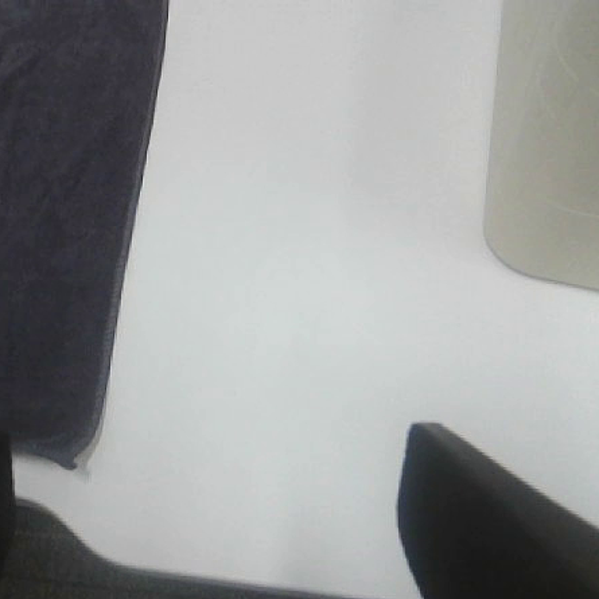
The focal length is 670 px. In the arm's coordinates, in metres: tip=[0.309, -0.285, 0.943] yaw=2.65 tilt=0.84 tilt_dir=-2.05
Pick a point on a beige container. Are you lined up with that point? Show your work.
Beige container: at (559, 191)
Going straight down, the gripper lands at: (196, 580)
Offset right in the image ≈ 0.171 m
Offset up in the image ≈ 0.164 m
Image right, in the arm's axes = (cos(yaw), sin(yaw)) = (cos(2.65), sin(2.65)) = (-0.882, 0.472)
Image up, in the arm's axes = (-sin(yaw), cos(yaw)) = (-0.472, -0.882)
Move = offset right * image right + offset up * image up = 0.171 * (-0.882, 0.472) + 0.164 * (-0.472, -0.882) = (-0.228, -0.064) m
New position = tip + move = (0.309, -0.285) + (-0.228, -0.064) = (0.081, -0.349) m
Length of the move = sqrt((-0.228)^2 + (-0.064)^2) = 0.237 m
Lined up (within 0.02 m)? 0.237 >= 0.02, so no
